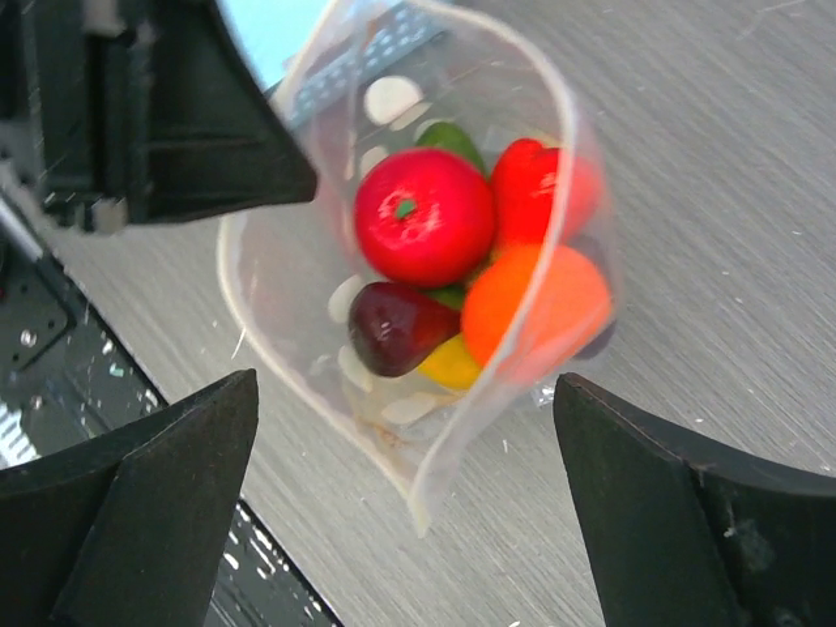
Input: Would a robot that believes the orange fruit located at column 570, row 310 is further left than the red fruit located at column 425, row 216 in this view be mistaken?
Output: Yes.
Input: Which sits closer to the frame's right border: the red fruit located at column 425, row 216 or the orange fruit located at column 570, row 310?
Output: The orange fruit.
